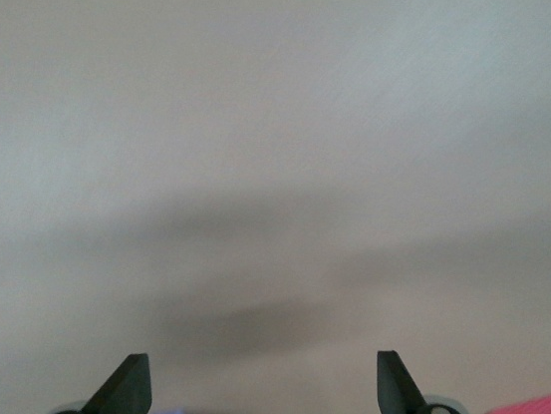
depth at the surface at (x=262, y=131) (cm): 25.9
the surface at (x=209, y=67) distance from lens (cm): 25.6
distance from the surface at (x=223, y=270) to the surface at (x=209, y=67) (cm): 13.9
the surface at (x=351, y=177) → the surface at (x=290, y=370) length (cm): 15.0
